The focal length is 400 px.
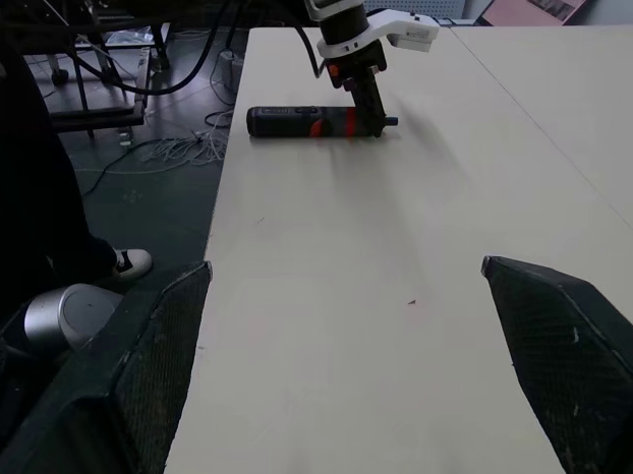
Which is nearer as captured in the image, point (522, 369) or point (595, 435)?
point (595, 435)

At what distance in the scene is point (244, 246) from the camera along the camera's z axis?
1.129 feet

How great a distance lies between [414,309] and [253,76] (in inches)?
17.00

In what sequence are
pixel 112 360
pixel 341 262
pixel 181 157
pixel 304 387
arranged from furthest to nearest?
pixel 181 157
pixel 341 262
pixel 304 387
pixel 112 360

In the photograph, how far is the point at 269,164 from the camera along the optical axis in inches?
16.84

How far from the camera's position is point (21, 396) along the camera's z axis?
1.075 feet

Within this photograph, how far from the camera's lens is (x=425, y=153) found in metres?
0.447

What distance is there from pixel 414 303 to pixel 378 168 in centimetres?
17.6

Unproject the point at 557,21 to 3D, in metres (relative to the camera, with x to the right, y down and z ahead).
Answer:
(0.557, -0.499, 0.923)

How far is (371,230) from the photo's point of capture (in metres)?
0.358

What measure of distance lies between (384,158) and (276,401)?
0.940 ft

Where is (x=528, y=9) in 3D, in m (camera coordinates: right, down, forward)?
(0.526, -0.565, 0.987)

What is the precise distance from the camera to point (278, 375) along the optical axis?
25.8 cm

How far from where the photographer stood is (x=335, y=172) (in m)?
0.419

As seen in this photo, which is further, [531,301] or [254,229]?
[254,229]

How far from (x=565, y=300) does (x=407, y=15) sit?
0.393 m

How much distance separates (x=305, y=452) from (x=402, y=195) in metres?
0.251

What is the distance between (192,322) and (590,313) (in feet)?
0.254

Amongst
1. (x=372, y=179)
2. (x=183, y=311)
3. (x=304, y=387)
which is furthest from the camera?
(x=372, y=179)

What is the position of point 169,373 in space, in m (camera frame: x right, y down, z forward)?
(-0.027, 0.026, 0.073)

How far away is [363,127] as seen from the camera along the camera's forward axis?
45.5 centimetres

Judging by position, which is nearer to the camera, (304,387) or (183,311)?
(183,311)

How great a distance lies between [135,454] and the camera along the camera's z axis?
2.37 inches
